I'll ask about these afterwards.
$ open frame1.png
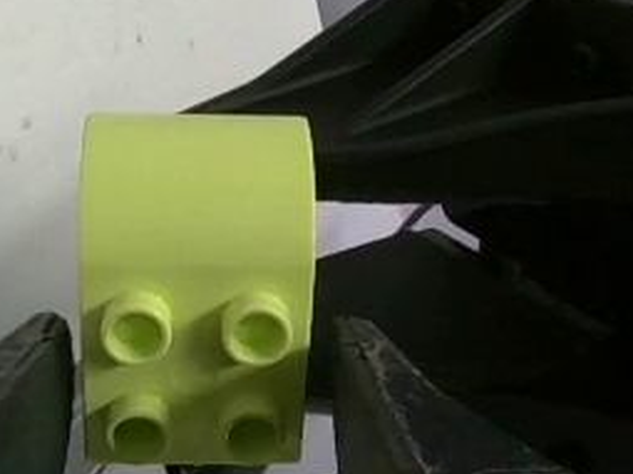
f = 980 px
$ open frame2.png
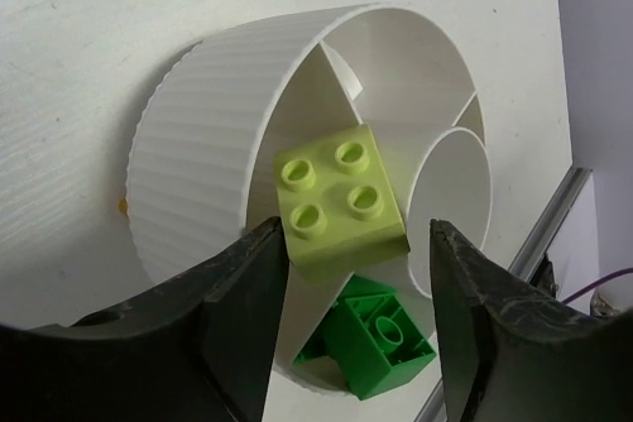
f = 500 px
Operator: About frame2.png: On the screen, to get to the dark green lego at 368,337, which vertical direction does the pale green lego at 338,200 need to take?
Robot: Down.
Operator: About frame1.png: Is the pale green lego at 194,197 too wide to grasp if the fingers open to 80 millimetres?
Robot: No.
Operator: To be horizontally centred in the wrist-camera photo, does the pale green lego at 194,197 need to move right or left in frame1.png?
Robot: Right.
